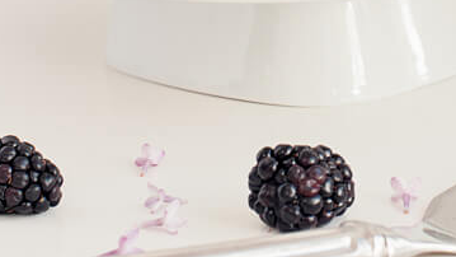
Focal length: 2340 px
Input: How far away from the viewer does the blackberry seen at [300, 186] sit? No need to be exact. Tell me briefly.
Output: 65cm or so.
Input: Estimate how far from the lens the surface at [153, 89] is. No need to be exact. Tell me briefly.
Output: Estimated at 78cm.
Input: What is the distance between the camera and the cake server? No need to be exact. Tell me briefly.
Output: Looks like 64cm.
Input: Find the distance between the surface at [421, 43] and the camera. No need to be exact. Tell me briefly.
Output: It's about 78cm away.
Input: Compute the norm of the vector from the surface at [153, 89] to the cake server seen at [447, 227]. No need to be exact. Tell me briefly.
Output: About 17cm, straight-line.
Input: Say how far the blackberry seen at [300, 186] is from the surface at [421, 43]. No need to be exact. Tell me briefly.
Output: Approximately 14cm.
